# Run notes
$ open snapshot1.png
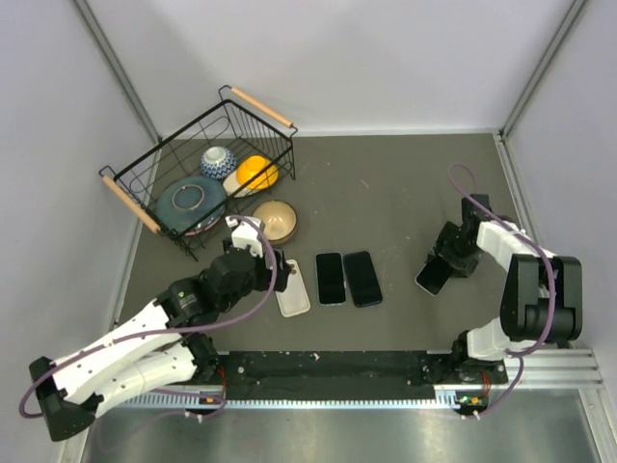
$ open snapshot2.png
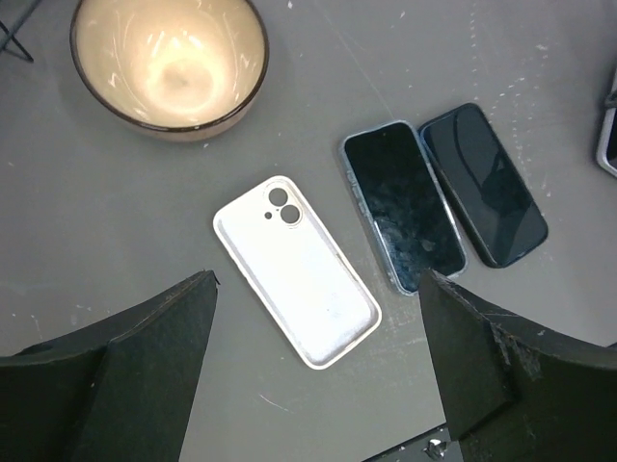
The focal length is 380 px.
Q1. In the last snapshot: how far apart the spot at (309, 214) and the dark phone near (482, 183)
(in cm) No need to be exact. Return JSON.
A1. {"answer_cm": 17}

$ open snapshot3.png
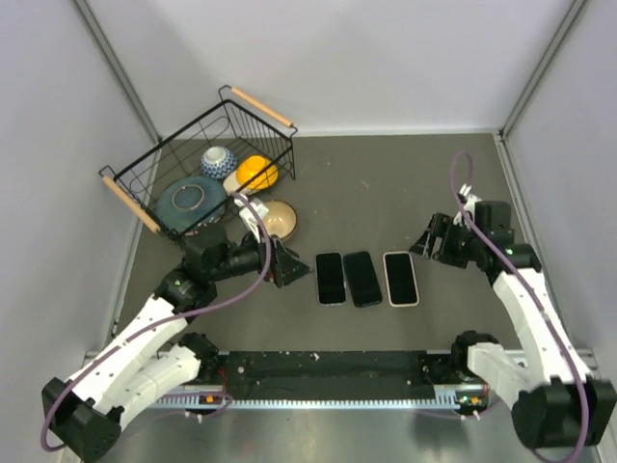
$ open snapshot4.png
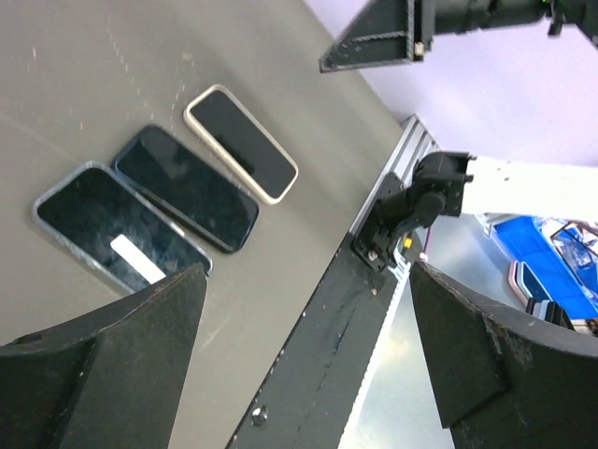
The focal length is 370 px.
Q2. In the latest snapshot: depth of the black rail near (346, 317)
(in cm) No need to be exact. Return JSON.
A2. {"answer_cm": 47}

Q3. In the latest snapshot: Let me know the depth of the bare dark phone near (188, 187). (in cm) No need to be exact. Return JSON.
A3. {"answer_cm": 38}

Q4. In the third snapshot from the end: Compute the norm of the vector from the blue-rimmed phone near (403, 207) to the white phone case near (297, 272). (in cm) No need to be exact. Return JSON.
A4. {"answer_cm": 11}

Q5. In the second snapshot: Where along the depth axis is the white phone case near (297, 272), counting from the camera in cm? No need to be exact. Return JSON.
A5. {"answer_cm": 31}

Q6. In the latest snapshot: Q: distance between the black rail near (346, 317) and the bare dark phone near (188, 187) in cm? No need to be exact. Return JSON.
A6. {"answer_cm": 25}

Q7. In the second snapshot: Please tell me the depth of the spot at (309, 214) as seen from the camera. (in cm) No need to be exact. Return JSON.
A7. {"answer_cm": 32}

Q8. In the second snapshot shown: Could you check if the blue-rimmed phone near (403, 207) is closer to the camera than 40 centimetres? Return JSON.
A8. {"answer": true}

